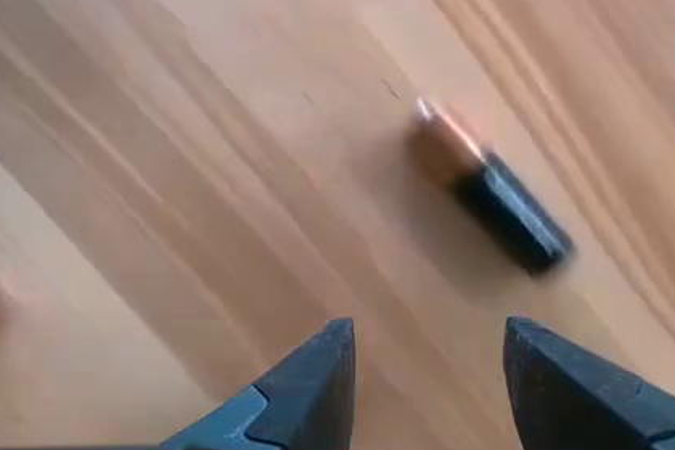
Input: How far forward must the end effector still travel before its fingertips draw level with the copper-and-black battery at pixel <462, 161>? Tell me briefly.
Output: It's 1 inch.
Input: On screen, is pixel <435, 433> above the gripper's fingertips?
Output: No.
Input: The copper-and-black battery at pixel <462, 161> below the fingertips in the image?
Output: No.
